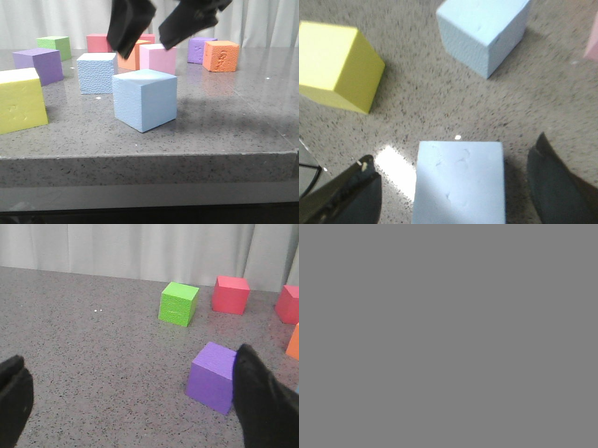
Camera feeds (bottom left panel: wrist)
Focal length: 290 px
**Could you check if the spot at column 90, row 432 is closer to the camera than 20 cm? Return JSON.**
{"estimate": false}

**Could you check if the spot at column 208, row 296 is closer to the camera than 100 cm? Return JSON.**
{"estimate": true}

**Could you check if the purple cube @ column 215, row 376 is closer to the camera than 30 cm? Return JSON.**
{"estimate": false}

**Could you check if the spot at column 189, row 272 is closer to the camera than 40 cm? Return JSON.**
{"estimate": false}

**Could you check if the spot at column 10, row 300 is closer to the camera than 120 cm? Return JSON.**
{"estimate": true}

